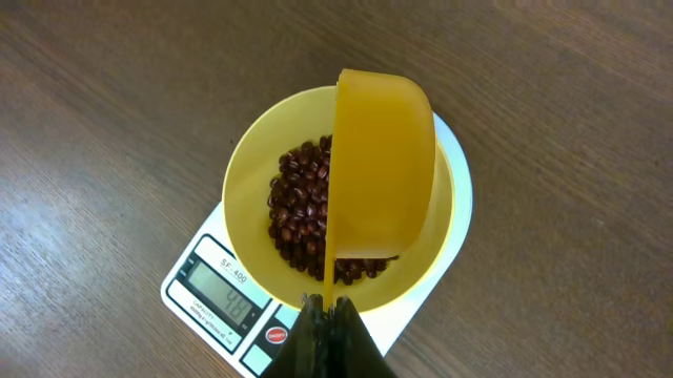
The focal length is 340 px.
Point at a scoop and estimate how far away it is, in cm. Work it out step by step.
Location: (384, 140)
Edge pixels: (329, 188), (429, 196)
Size in pixels = sqrt((429 - 329)^2 + (196 - 188)^2) = 100 px
Real size: about 3.2 cm
Distance from the camera = focal length * real size / size in pixels = 340 * 3.2 / 100 = 10.9 cm
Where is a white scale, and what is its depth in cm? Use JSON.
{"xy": [242, 320], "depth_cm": 23.3}
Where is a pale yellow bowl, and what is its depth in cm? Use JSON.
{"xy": [298, 121], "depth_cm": 20.3}
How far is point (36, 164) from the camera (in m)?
0.295
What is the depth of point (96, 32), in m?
0.314
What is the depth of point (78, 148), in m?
0.294
